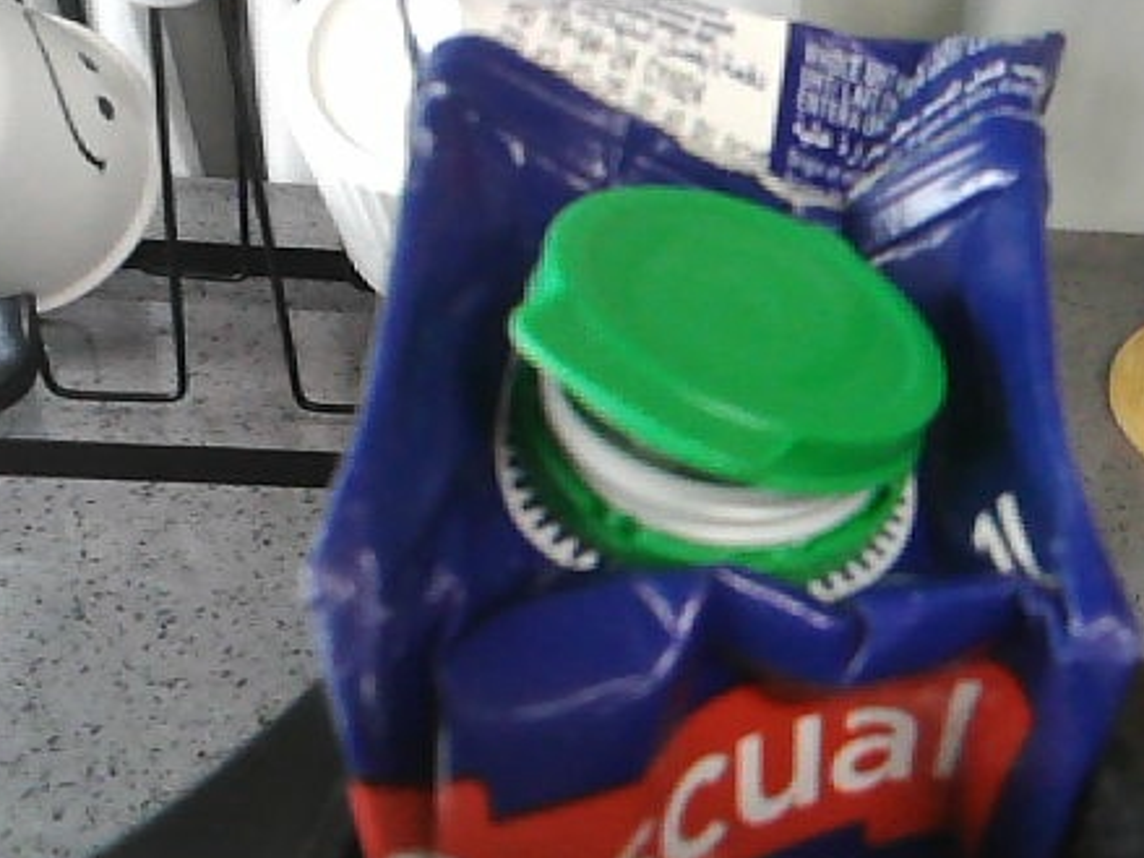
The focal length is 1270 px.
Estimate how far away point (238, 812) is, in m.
0.07
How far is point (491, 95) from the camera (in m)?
0.09
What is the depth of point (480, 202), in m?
0.09
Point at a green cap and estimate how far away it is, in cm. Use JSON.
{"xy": [712, 324], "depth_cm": 7.8}
